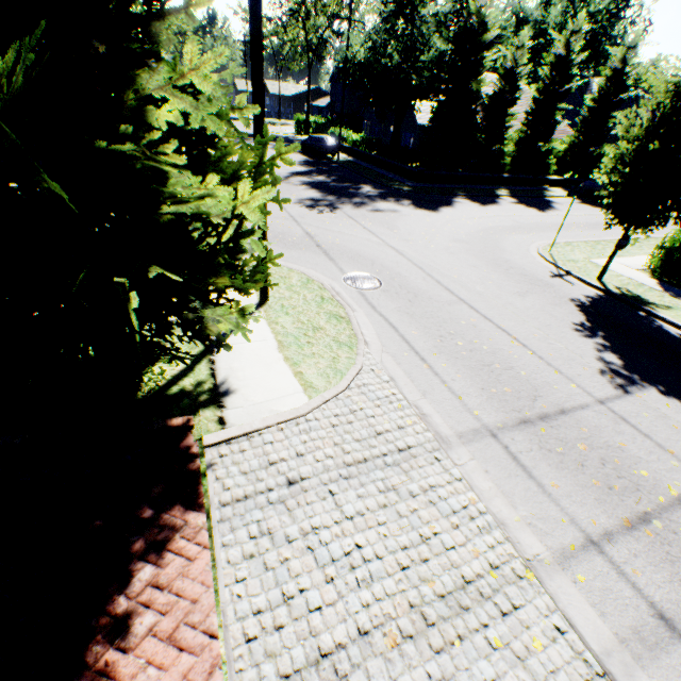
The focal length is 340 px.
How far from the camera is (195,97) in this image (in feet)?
12.8

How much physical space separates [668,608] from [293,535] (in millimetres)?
4207

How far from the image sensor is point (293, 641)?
3191mm

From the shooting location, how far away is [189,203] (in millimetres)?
3424

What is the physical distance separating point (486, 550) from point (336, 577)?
1813mm

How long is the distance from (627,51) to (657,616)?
129ft

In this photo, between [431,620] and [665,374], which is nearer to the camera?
[431,620]

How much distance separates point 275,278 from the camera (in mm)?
9312

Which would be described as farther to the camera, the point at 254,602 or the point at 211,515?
the point at 211,515

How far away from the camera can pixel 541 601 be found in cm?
365

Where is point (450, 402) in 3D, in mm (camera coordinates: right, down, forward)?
(1962, 1109, 6066)

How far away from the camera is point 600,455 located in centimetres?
541

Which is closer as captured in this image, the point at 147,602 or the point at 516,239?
the point at 147,602

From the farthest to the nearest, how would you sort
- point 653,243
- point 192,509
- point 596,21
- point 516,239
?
point 596,21 > point 653,243 > point 516,239 > point 192,509

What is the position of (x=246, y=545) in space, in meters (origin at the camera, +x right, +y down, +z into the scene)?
(-1.06, 2.31, 3.84)

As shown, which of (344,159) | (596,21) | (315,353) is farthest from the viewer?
(596,21)

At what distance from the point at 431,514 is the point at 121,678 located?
3372 millimetres

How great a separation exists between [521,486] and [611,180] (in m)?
11.1

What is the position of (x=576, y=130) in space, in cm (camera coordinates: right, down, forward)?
(2074, -1850, 2997)

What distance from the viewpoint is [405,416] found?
566cm

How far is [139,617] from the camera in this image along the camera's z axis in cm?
316

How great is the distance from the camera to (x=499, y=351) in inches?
299

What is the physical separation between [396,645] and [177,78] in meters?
5.68
